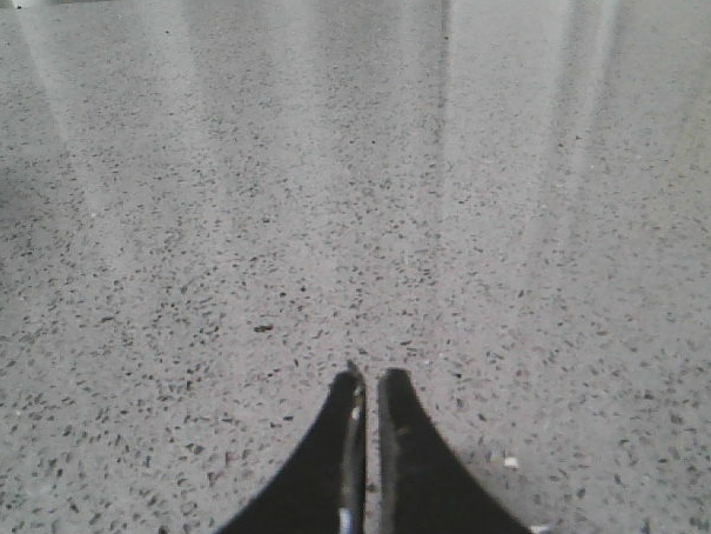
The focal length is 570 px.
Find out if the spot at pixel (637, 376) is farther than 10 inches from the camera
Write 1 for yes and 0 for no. 0
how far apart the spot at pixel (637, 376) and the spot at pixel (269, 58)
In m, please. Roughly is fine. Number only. 0.34
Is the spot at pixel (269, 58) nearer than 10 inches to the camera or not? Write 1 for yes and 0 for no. 0
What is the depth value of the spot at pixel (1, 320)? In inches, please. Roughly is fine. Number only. 8
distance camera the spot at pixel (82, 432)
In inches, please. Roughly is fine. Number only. 6
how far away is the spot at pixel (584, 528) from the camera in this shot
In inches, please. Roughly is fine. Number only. 5
